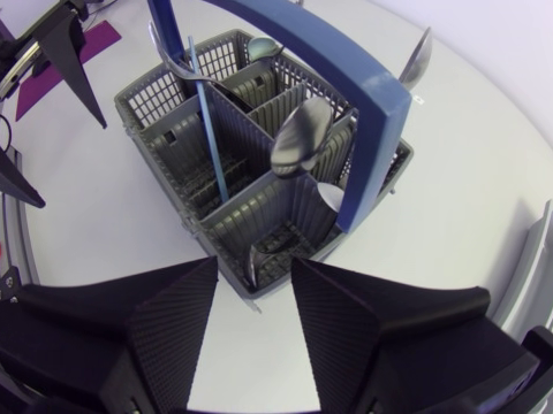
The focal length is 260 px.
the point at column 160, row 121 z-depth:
19.8 cm
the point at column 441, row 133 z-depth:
31.8 cm
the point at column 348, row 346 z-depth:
7.1 cm
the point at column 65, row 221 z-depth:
27.6 cm
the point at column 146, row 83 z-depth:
21.2 cm
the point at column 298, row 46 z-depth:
7.5 cm
